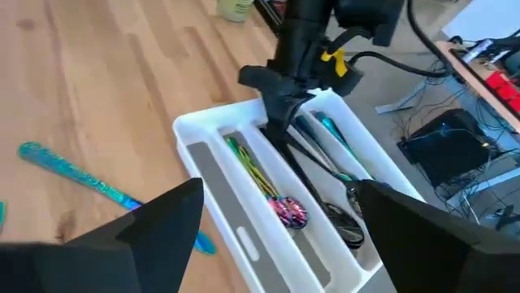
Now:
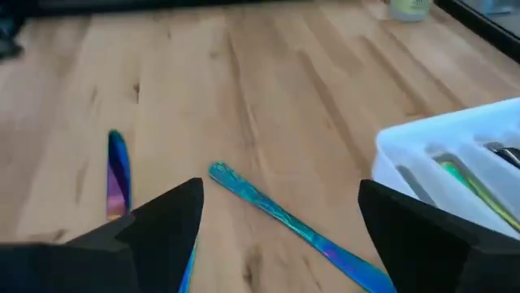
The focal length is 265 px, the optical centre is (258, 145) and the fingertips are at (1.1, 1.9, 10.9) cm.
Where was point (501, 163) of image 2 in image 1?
[262, 139]
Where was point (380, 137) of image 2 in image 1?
[176, 123]
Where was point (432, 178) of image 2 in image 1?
[221, 151]
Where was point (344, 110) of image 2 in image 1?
[165, 95]
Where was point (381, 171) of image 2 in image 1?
[178, 149]
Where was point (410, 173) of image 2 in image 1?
[207, 148]
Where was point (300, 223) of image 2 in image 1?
[113, 190]
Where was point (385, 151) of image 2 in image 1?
[180, 134]
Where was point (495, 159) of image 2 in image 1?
[260, 136]
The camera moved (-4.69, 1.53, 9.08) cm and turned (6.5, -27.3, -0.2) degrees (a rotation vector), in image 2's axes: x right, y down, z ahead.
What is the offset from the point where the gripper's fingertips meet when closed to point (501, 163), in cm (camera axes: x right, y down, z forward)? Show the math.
In image 1: (262, 139)
Lens distortion: small
Without the rotation = (262, 139) rotated by (-6.5, 27.3, 0.2) degrees = (400, 171)
Disparity in x = 400 - 501 = -101 px
Pixels from centre = 400 - 258 = 142 px
Depth = (focal length * move right - pixels from centre * move ahead) / disparity = (265 * (-4.69) - 142 * 9.08) / (-101) = (-1242.85 - 1289.36) / (-101) = -2532.21 / (-101) = 25.1 cm
Right of the camera: about 23.3 cm
Down from the camera: about 1.7 cm
From the fingertips = (right, down, depth) - fingertips = (23.3, 1.7, 25.1) - (1.1, 1.9, 10.9) = (22.2, -0.2, 14.2) cm
Between the fingers? no
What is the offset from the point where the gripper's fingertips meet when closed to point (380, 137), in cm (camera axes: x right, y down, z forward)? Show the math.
In image 1: (176, 123)
Lens distortion: small
Without the rotation = (176, 123) rotated by (-6.5, 27.3, 0.2) degrees = (305, 154)
Disparity in x = 305 - 380 = -75 px
Pixels from centre = 305 - 258 = 47 px
Depth = (focal length * move right - pixels from centre * move ahead) / disparity = (265 * (-4.69) - 47 * 9.08) / (-75) = (-1242.85 - 426.76) / (-75) = -1669.61 / (-75) = 22.3 cm
Right of the camera = (x - centre x) * depth / focal length = (380 - 258) * 22.3 / 265 = 10.3 cm
Down from the camera = (y - centre y) * depth / focal length = (137 - 145) * 22.3 / 265 = -0.7 cm
From the fingertips = (right, down, depth) - fingertips = (10.3, -0.7, 22.3) - (1.1, 1.9, 10.9) = (9.2, -2.6, 11.4) cm
Between the fingers? no
